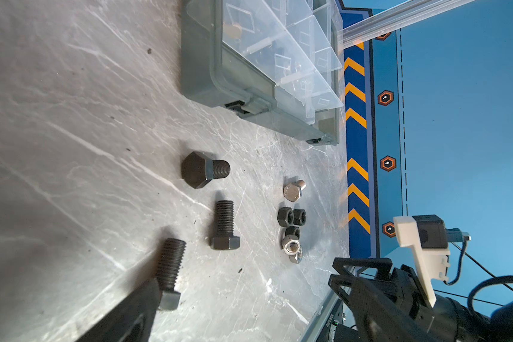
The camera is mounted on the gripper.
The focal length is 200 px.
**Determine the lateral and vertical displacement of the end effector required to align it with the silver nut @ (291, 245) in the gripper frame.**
right 2.2 in and down 5.1 in

